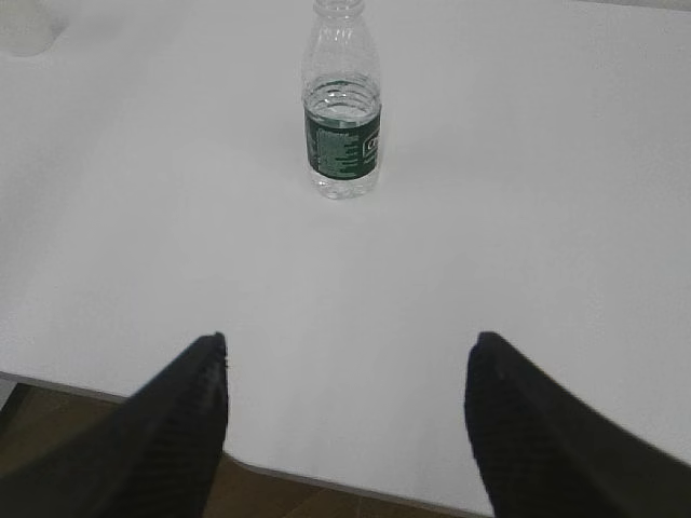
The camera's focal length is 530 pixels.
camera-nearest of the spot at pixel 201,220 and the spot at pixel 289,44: The spot at pixel 201,220.
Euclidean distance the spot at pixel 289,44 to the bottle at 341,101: 24.3 cm.
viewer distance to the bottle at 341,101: 38.3 cm.
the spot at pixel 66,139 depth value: 49.7 cm.
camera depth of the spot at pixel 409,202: 45.2 cm.
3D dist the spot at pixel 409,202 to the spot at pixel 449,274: 7.8 cm.
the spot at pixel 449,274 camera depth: 40.7 cm.
